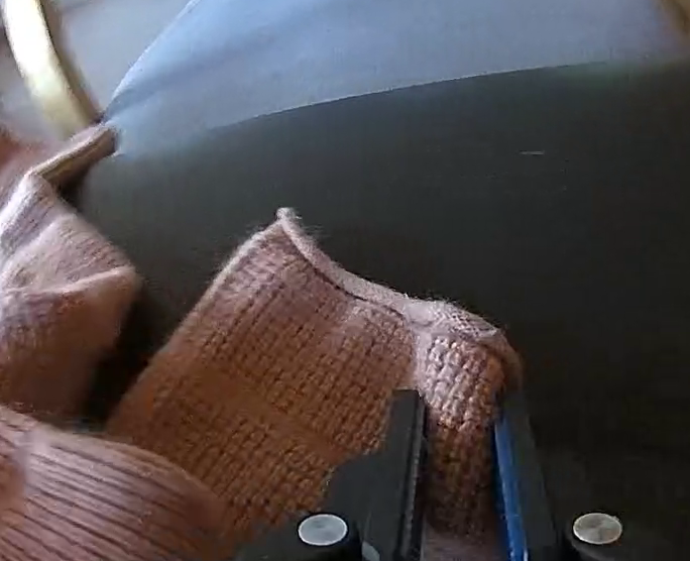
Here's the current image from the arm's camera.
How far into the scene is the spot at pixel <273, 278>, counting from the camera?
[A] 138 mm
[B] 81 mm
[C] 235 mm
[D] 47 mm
A
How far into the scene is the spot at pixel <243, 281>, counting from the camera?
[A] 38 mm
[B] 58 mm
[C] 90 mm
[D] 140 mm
D
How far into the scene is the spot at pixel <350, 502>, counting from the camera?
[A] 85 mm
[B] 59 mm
A
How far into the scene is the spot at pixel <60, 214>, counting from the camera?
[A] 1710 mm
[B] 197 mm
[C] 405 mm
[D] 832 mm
B
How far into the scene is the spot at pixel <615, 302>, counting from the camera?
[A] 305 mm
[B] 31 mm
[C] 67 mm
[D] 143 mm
D
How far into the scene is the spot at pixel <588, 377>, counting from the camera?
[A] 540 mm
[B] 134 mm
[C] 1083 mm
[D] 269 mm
B
